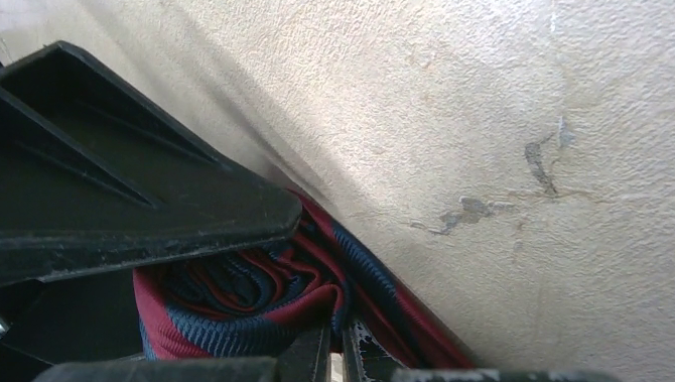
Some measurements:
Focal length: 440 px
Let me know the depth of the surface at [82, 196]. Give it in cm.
11.0 cm.

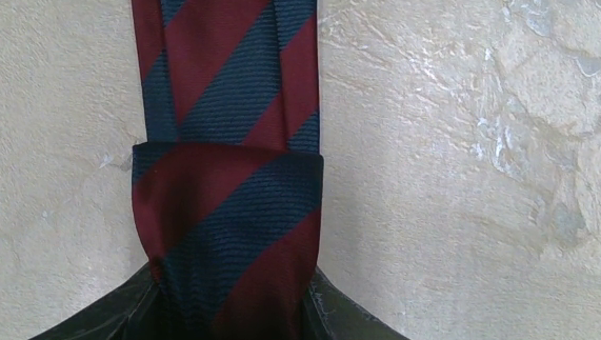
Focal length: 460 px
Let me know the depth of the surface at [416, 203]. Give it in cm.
15.9 cm.

